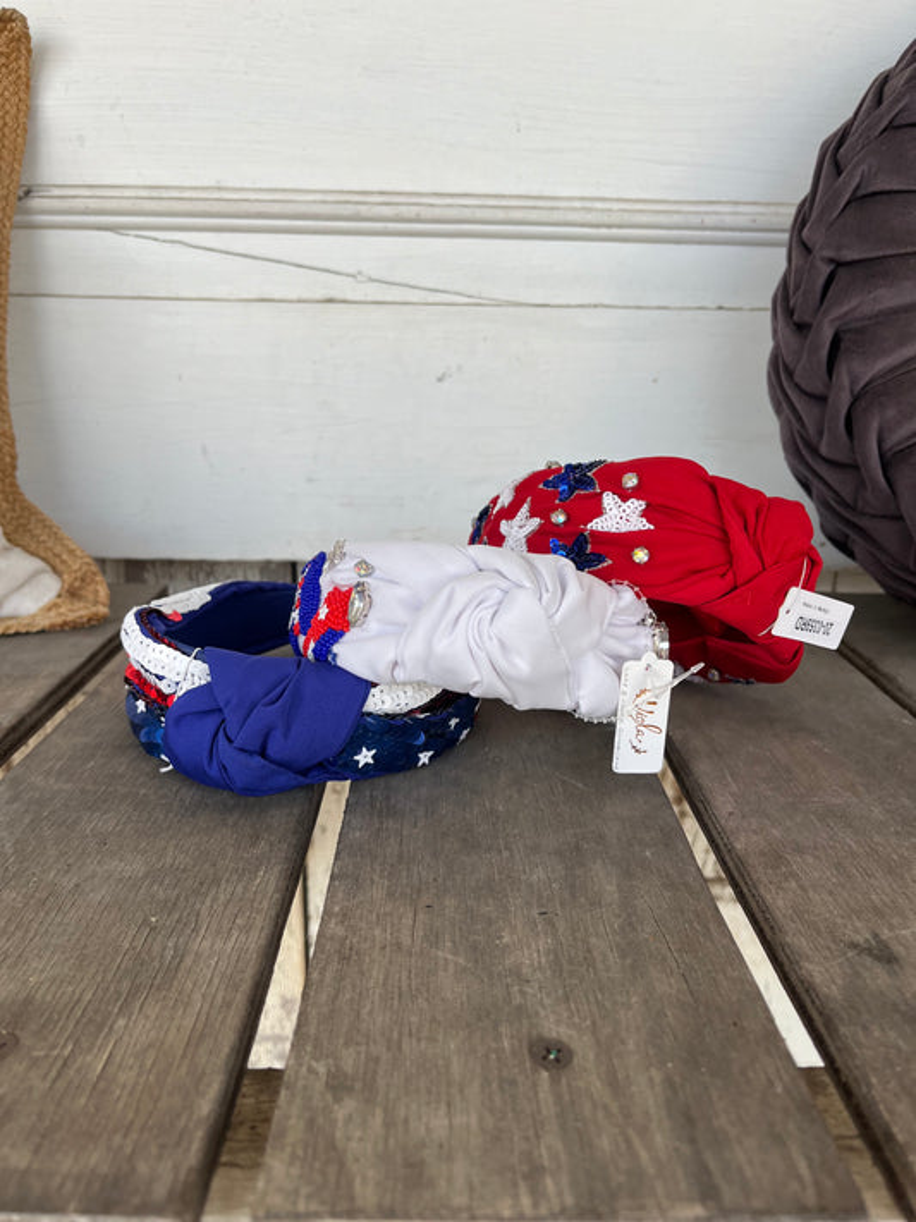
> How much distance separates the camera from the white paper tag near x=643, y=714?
0.538 m
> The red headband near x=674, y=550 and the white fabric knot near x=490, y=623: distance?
0.102 m
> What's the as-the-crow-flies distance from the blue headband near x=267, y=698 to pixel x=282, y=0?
0.425 m
